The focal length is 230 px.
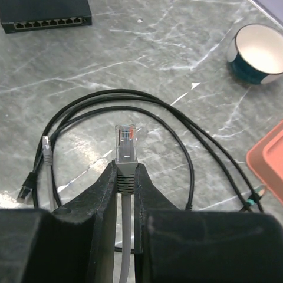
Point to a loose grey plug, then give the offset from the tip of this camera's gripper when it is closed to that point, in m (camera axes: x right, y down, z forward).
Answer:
(46, 148), offset (-0.134, -0.007, 0.195)

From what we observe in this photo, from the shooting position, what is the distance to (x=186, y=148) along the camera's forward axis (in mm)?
396

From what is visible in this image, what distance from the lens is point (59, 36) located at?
0.426m

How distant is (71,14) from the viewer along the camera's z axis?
41.9cm

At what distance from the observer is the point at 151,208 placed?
7.8 centimetres

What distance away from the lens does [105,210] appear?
0.075 meters

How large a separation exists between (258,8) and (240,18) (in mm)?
69

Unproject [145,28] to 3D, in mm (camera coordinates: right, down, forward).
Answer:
(9, -231, 469)

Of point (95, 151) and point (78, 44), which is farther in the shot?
point (78, 44)

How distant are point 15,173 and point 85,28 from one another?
11.71 inches

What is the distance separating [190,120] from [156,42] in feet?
0.594

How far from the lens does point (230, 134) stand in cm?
42.0

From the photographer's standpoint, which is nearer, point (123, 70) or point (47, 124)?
point (47, 124)

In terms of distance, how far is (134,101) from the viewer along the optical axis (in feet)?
1.340

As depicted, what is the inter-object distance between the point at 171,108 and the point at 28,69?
0.258 metres

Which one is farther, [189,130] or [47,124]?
[189,130]

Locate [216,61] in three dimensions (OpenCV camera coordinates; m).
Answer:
(0.151, -0.162, 0.472)

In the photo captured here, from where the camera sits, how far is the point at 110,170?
0.415 feet
